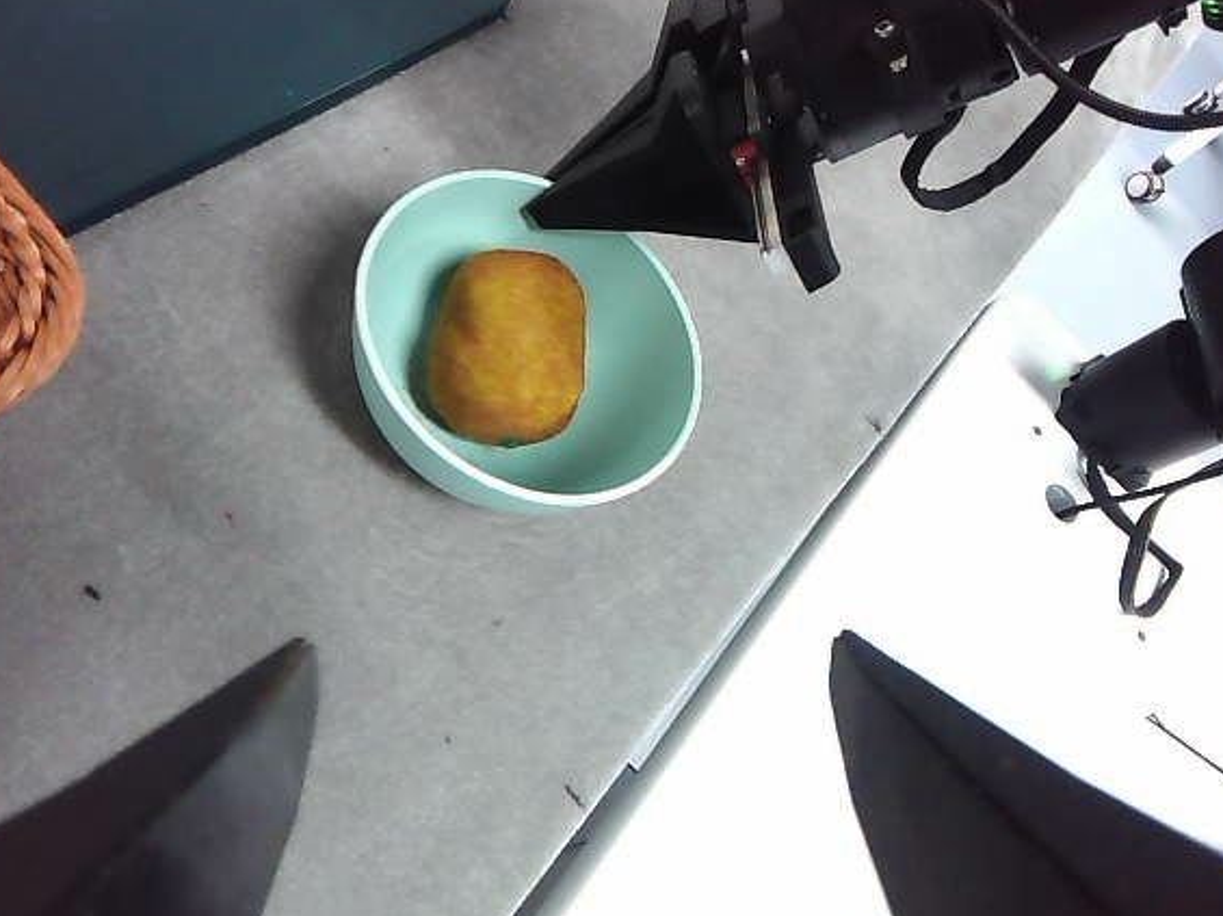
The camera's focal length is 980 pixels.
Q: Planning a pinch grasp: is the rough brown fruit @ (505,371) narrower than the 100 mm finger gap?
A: yes
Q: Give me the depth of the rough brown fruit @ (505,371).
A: 31.9 cm
